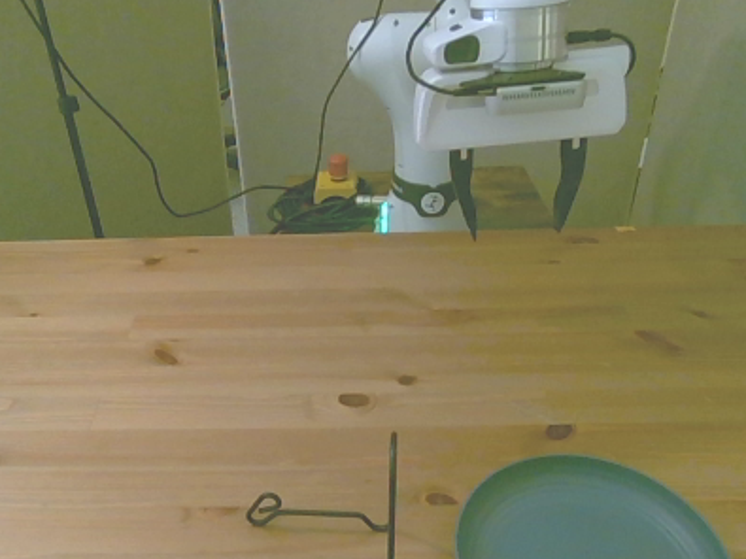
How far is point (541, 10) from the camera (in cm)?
62.5
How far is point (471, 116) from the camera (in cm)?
68.8
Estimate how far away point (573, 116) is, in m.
0.688
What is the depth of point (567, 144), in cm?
70.7
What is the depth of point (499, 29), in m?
0.634
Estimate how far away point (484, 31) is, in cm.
63.9
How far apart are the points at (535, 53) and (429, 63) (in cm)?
9.1
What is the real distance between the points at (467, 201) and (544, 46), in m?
0.163
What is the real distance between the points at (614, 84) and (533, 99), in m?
0.073
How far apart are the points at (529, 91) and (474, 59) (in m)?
0.068
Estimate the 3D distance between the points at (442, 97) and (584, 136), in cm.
14.6
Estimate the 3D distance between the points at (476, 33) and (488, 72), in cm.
3.8
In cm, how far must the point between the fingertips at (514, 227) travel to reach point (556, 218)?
4.2
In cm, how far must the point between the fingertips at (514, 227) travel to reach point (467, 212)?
5.8
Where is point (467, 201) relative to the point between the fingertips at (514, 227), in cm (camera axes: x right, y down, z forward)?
-5.4, -2.4, -2.5
